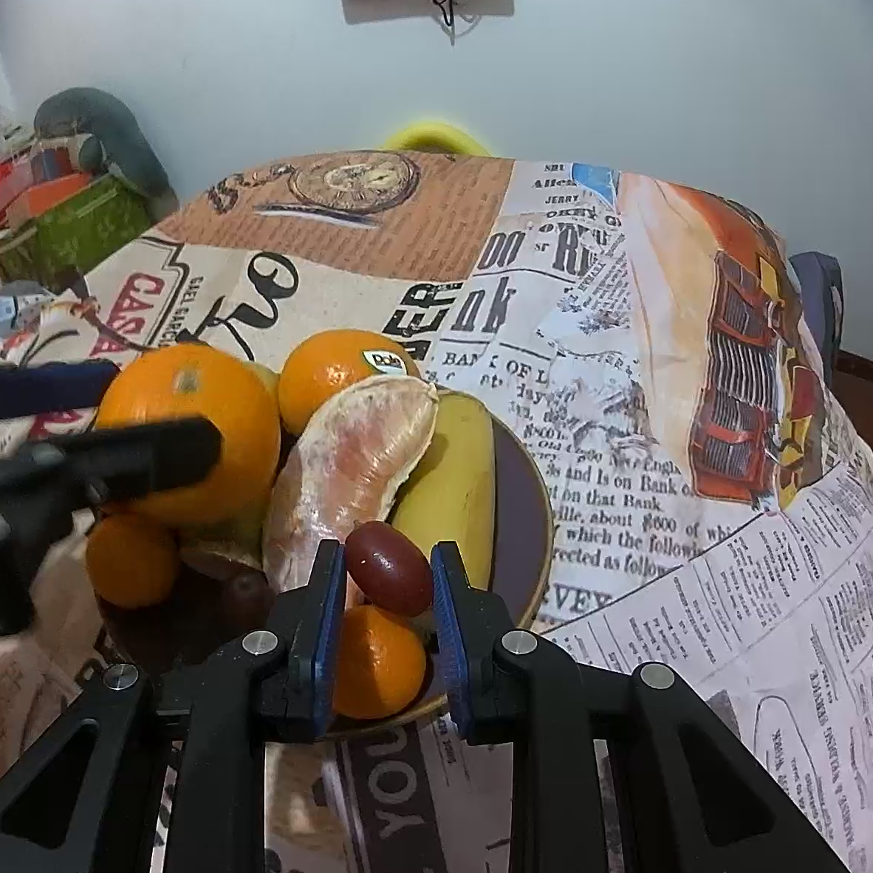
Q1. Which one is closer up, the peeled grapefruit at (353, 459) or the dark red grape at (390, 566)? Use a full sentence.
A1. In the comparison between the peeled grapefruit at (353, 459) and the dark red grape at (390, 566), the closer to the camera is the dark red grape.

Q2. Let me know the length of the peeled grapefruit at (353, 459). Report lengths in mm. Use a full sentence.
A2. The overall length of the peeled grapefruit at (353, 459) works out to 89 millimetres.

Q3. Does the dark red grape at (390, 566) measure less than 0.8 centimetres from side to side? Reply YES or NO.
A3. NO.

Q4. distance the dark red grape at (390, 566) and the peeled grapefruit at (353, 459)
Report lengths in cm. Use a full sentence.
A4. The estimated distance from the peeled grapefruit at (353, 459) to the dark red grape at (390, 566) is 5.4 centimetres.

